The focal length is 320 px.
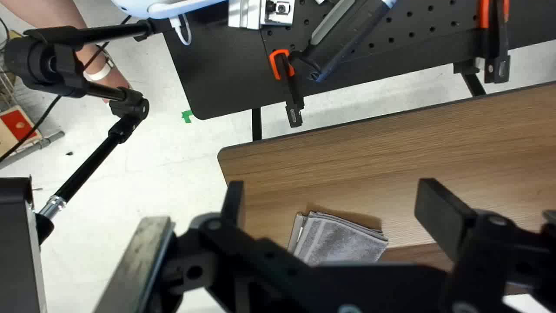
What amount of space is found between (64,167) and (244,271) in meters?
1.774

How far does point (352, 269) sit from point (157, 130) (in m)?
1.424

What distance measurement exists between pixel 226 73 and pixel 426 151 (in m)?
0.372

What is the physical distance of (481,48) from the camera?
0.430 m

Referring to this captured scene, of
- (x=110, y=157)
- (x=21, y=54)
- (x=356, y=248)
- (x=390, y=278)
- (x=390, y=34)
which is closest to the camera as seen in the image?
(x=390, y=278)

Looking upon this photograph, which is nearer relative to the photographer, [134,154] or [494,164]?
[494,164]

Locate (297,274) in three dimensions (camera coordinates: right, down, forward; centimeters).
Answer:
(0.5, 3.0, 8.3)

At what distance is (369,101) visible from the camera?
1.261m

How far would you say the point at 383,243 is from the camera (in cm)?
62.4

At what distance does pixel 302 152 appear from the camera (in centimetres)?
59.6

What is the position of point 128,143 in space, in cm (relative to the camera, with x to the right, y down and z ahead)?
(-67.8, -6.5, 144.2)

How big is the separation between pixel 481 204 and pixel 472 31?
13.27 inches

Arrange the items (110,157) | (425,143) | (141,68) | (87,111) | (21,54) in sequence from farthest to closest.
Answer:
1. (110,157)
2. (87,111)
3. (141,68)
4. (425,143)
5. (21,54)

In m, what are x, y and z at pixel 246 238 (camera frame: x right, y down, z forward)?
(-0.010, 0.025, 0.100)

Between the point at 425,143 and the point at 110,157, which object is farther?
the point at 110,157

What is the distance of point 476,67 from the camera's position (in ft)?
1.462

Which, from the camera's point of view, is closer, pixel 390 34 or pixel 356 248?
pixel 390 34

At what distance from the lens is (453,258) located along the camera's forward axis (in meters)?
0.129

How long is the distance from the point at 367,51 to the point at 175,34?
274mm

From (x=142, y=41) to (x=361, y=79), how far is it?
1.044 metres

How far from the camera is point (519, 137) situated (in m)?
0.542

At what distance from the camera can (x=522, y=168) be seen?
1.855 ft

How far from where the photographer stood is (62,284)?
194.1 centimetres
